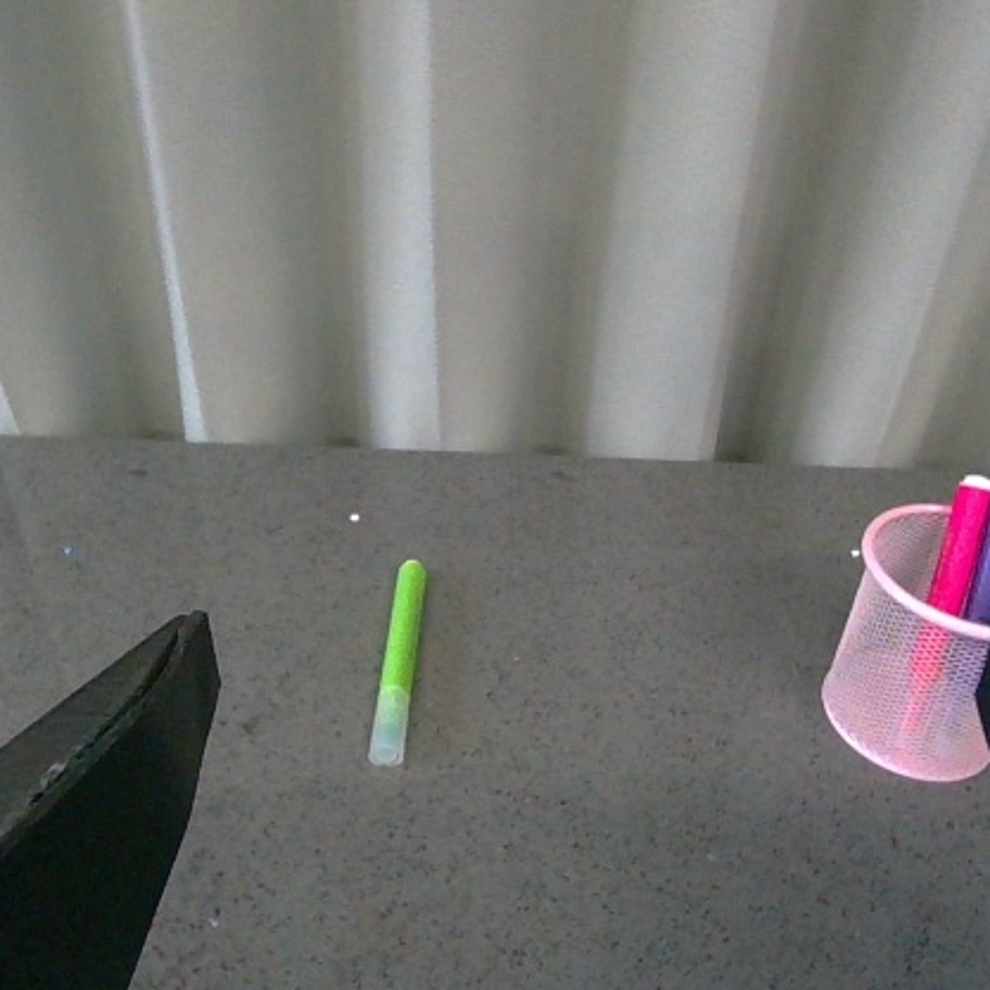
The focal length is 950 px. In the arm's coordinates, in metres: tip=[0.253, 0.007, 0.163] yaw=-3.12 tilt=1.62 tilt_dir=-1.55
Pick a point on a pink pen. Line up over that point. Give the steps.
Pink pen: pixel (974, 495)
Going straight down, the gripper lands: below the picture
Error right in the picture ≈ 0.176 m
Error up in the picture ≈ 0.235 m
Picture right, in the arm's axes = (cos(yaw), sin(yaw)) = (cos(-3.12), sin(-3.12)) = (-1.000, -0.022)
Picture up, in the arm's axes = (-sin(yaw), cos(yaw)) = (0.022, -1.000)
Move = error right × picture right + error up × picture up = 0.176 × (-1.000, -0.022) + 0.235 × (0.022, -1.000) = (-0.171, -0.239) m
New position = tip + move = (0.253, 0.007) + (-0.171, -0.239) = (0.082, -0.232) m
Distance to move = √((-0.171)² + (-0.239)²) = 0.294 m
Lined up before moving (within 0.02 m)? 0.294 ≥ 0.02, so no
